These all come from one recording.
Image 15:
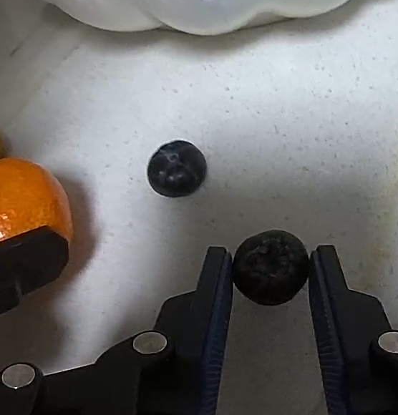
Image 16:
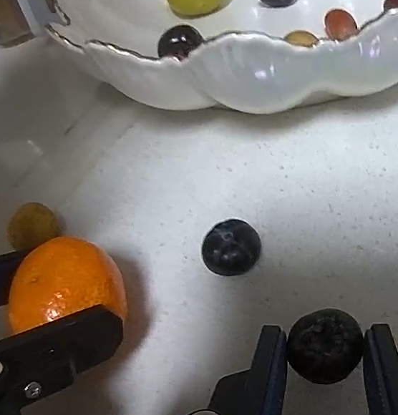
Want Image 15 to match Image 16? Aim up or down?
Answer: Up
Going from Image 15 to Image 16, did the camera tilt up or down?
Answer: Up
